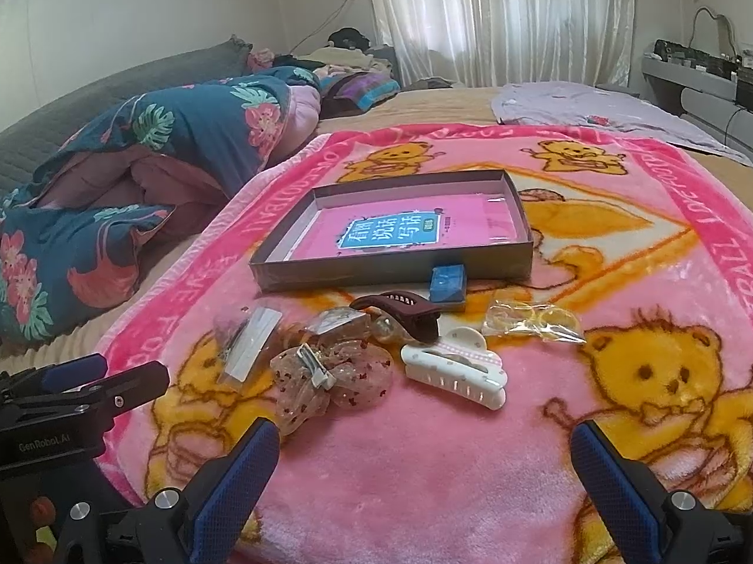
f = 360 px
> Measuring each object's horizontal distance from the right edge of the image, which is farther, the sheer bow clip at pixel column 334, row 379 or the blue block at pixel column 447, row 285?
the sheer bow clip
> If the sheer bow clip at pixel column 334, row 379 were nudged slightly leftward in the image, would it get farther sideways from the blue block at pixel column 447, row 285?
yes
